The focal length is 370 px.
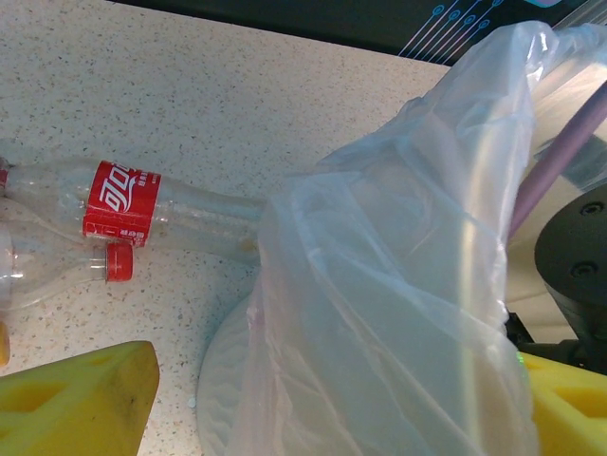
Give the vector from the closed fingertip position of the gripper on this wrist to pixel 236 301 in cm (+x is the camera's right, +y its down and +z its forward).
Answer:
(-6.5, 3.6, 25.7)

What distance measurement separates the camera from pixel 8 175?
0.262m

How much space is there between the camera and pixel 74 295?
0.957 feet

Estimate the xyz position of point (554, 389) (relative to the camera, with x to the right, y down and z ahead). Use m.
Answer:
(0.046, 0.030, 0.067)

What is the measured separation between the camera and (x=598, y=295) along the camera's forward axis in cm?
9.7

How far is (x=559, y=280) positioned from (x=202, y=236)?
0.272 meters

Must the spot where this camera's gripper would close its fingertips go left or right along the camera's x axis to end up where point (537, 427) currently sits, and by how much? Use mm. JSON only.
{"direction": "right", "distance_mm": 40}

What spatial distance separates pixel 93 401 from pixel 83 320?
26.3 centimetres

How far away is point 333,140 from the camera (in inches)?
18.76

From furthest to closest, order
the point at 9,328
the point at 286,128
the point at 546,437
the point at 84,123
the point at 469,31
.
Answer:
the point at 469,31 → the point at 286,128 → the point at 84,123 → the point at 9,328 → the point at 546,437

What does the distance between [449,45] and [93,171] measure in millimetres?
603

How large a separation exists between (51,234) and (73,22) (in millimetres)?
227

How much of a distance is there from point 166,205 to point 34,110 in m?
0.160

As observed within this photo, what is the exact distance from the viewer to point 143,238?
292 mm

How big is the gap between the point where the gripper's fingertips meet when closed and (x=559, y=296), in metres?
0.076

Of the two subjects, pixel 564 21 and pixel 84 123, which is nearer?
pixel 84 123

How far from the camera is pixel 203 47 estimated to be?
43.2cm

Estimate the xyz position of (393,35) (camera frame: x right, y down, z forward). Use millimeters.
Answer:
(140, -298, 570)

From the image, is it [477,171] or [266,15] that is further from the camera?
[266,15]

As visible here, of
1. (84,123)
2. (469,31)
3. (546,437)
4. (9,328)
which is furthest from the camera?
(469,31)

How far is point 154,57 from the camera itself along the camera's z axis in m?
0.397

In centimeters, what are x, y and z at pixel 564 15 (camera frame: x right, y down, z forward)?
(44.9, -36.3, 62.8)

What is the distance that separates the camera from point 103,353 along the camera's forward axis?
8.2 centimetres

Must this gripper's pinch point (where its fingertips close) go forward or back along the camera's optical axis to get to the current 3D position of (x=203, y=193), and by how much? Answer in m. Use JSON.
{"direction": "forward", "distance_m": 0.228}

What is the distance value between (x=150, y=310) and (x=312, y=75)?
36.2 centimetres

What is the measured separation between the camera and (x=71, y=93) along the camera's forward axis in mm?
344

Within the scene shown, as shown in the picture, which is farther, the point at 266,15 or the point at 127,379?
the point at 266,15
